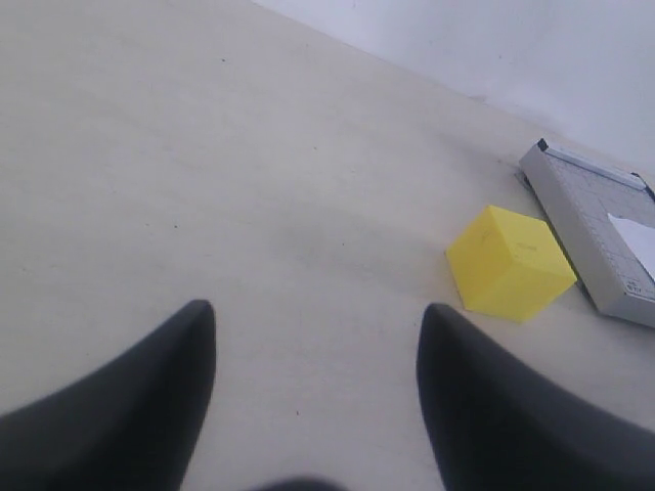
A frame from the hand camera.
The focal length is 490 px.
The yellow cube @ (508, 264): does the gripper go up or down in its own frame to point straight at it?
Down.
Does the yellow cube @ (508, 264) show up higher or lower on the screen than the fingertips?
Higher.
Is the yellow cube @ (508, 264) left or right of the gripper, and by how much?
13.7 cm right.
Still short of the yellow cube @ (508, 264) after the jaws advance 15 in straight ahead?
No.
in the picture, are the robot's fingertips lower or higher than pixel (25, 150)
Lower.
